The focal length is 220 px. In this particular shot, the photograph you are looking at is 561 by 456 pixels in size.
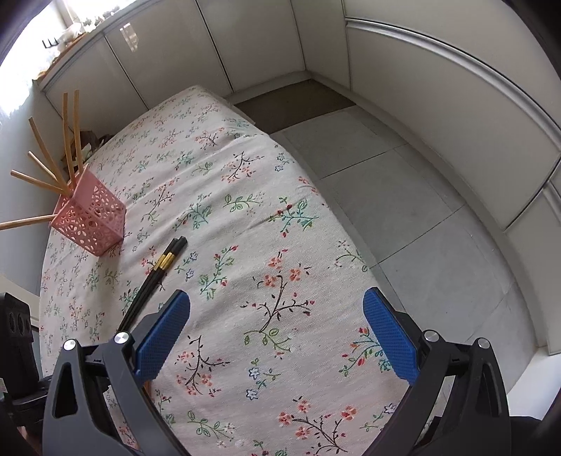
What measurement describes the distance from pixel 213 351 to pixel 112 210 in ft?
0.773

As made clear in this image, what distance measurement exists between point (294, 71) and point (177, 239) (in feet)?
3.545

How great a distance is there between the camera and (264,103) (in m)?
0.909

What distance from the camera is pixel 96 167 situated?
1.305 feet

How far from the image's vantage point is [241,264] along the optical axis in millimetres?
181

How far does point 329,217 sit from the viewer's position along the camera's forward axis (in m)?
0.185

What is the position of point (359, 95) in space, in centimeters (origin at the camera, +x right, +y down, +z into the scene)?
(31.8, -52.5, 66.6)

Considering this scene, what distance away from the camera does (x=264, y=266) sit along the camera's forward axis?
0.174 meters

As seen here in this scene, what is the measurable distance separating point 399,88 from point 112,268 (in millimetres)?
779

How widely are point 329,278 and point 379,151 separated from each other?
0.618 metres

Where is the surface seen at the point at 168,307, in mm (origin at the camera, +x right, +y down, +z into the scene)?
(-49, 34, 86)

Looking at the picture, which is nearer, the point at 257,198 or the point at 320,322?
the point at 320,322

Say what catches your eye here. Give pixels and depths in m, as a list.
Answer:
- holder (90, 218): 0.191 m
- black chopsticks (154, 276): 0.192 m

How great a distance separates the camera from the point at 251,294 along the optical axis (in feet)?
0.547

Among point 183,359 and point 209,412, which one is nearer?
point 209,412

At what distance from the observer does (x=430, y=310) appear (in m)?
0.372

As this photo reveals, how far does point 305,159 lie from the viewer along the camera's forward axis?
0.661 metres

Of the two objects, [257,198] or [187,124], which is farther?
[187,124]
